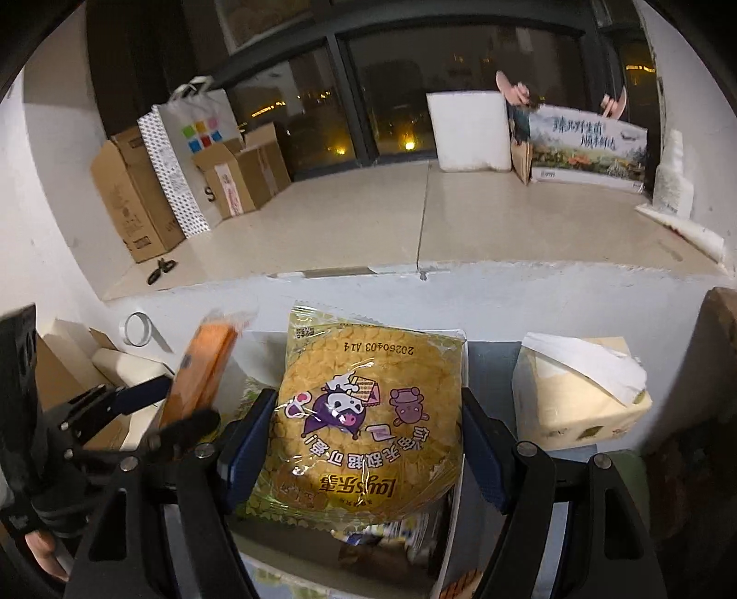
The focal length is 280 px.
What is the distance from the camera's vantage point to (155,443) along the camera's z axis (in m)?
0.110

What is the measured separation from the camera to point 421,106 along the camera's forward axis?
59.6 cm

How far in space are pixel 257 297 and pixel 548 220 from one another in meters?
0.432

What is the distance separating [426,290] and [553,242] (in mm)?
173

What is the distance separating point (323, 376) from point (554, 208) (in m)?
0.431

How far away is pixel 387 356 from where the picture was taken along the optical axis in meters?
0.116

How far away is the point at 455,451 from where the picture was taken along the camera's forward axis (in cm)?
9.7

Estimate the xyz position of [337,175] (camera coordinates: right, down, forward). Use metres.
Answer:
(-0.071, -0.400, 0.719)

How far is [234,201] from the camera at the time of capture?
0.647m

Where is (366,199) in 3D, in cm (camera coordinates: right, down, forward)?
(0.6, -22.4, 50.1)

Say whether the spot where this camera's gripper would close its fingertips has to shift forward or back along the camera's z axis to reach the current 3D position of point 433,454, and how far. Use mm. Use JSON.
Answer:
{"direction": "back", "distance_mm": 35}

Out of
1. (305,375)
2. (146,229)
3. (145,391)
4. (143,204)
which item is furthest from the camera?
(146,229)

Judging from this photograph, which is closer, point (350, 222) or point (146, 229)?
point (350, 222)

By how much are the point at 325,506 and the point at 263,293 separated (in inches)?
13.29

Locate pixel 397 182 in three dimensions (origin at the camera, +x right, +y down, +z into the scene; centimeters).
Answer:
(7.1, -28.9, 54.8)

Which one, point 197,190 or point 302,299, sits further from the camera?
point 197,190

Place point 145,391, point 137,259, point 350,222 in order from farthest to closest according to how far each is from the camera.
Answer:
point 137,259 > point 350,222 > point 145,391

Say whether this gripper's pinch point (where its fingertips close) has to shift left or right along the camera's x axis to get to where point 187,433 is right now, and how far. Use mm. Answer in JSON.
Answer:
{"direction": "left", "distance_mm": 100}

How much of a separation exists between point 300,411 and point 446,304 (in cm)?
25.5

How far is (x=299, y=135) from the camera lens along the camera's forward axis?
72.4 cm

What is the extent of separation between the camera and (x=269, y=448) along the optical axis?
98mm

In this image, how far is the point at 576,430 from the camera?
0.186 meters

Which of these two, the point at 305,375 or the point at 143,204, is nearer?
the point at 305,375

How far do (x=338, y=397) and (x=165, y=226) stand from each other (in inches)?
31.43

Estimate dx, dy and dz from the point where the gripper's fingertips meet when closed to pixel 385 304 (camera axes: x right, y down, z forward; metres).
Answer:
(0.025, -0.054, 0.214)

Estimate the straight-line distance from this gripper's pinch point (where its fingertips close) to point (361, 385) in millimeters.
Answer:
25

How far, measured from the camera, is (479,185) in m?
0.453
